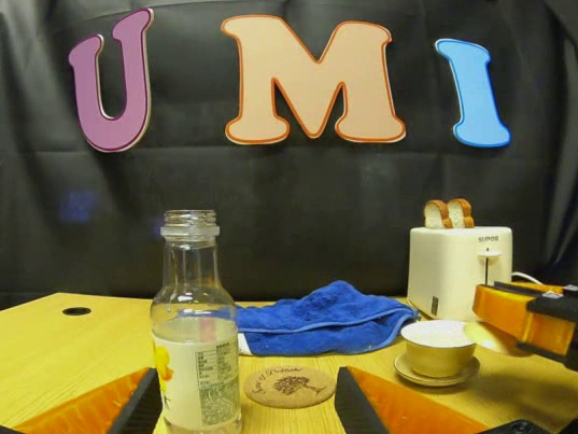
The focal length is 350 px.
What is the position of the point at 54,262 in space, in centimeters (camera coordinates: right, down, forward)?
(-48.6, 10.6, 59.2)

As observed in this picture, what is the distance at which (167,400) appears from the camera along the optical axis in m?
0.20

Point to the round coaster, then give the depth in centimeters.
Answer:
[290, 386], 31.2 centimeters

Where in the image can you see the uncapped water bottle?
[196, 337]

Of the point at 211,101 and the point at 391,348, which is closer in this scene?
the point at 391,348

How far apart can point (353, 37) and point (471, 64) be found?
0.28 m

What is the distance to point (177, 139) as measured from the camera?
0.59 meters

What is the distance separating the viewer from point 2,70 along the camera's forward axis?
54.3cm

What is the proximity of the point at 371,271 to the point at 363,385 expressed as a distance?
20.83 inches

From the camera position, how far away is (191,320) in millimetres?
196

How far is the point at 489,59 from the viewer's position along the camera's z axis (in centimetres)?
63.4

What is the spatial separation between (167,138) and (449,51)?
2.099 ft

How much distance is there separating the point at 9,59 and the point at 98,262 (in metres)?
0.62

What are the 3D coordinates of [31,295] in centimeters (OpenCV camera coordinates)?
(-55.9, 19.6, 58.3)

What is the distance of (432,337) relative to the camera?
30.6 centimetres

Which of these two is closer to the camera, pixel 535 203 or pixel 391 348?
pixel 391 348

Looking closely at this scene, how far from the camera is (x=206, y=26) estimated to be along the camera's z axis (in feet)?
1.92

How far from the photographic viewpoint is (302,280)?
24.91 inches
